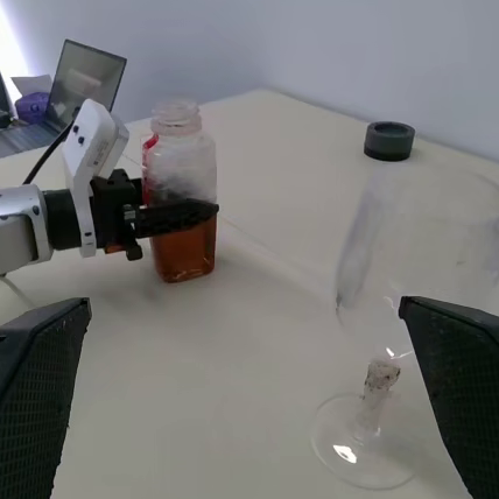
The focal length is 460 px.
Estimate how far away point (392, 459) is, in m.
0.262
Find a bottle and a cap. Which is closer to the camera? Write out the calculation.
Bottle: at (180, 152), depth: about 34.3 cm
Cap: at (389, 140), depth: about 58.2 cm
Comparison: 34.3 < 58.2
Closer to the camera: bottle
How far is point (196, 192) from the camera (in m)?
0.362
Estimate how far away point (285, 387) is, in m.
0.310
